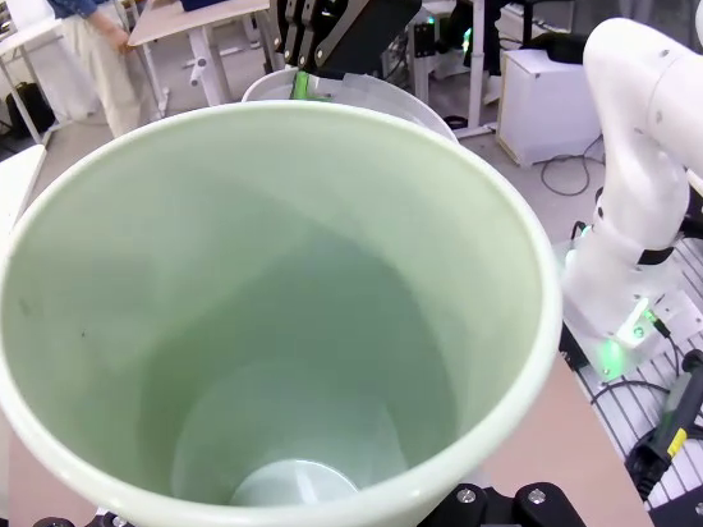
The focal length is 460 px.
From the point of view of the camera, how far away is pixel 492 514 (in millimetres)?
90

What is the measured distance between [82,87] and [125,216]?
136.53 inches

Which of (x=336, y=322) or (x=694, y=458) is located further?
(x=694, y=458)

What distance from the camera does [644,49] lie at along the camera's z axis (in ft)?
1.214

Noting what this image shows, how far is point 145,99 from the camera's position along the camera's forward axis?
1.986 metres

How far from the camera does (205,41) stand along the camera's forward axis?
1.513 meters

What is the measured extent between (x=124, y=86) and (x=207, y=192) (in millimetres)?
2047

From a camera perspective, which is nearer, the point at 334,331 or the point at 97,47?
the point at 334,331

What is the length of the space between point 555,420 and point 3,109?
386.9cm

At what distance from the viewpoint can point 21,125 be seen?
2724 millimetres

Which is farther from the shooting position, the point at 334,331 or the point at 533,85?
the point at 533,85

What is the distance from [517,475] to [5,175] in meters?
1.091

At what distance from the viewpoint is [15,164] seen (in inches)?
33.19

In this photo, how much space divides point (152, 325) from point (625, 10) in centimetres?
359.3

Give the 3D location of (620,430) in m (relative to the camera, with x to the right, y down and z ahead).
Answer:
(0.350, 0.209, 0.503)

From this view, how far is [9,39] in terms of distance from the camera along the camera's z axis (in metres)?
2.164

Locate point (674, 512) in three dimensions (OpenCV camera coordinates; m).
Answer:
(0.393, 0.288, 0.402)

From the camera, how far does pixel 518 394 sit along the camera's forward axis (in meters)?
0.059

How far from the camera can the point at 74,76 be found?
267.1cm

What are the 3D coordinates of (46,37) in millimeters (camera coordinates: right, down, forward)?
(-1947, -1505, 2305)

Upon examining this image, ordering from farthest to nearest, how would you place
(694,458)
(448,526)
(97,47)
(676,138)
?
(97,47) → (694,458) → (676,138) → (448,526)

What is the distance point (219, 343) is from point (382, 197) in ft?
0.191

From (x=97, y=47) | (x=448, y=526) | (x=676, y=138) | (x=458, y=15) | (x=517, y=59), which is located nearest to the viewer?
(x=448, y=526)
